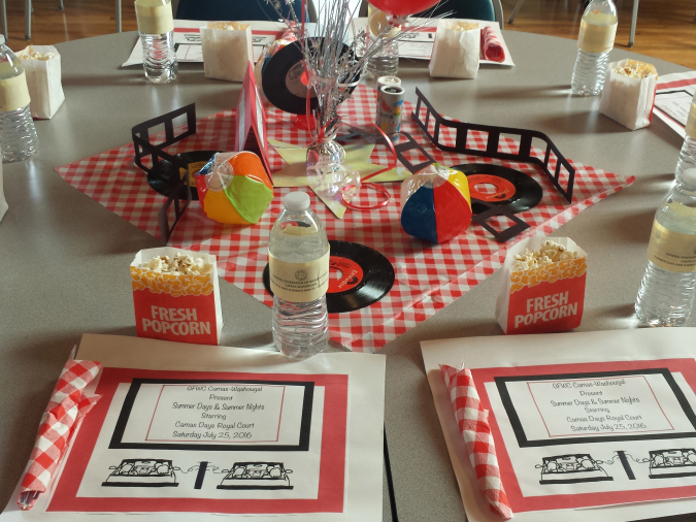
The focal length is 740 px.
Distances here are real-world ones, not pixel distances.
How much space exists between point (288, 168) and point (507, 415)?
793mm

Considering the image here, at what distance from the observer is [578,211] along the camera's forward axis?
1.41 m

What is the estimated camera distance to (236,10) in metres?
2.28

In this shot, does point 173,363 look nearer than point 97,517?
No

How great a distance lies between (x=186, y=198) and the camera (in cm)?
140

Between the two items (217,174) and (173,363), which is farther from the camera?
(217,174)

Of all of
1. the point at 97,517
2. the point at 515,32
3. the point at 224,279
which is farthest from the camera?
the point at 515,32

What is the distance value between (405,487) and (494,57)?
1.47m

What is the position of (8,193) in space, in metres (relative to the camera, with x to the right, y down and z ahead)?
(-0.66, -0.13, 1.43)

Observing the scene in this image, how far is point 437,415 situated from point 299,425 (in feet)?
0.59

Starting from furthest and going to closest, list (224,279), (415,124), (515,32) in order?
(515,32) > (415,124) > (224,279)

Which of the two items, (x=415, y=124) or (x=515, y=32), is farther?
(x=515, y=32)

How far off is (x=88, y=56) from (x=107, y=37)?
135 mm

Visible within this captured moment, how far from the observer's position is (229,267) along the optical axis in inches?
49.1

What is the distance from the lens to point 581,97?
1876 millimetres

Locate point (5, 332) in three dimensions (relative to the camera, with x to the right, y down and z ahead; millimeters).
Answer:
(-502, 105, 1085)

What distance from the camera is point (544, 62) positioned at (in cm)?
206

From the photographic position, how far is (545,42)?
2.20 metres

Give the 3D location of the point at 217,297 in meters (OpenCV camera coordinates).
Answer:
(-0.18, 0.05, 1.04)

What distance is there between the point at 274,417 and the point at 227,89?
1.15 m

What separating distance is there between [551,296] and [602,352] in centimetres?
11

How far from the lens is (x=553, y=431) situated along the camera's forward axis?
92 cm

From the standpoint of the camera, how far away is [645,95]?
1.69 m
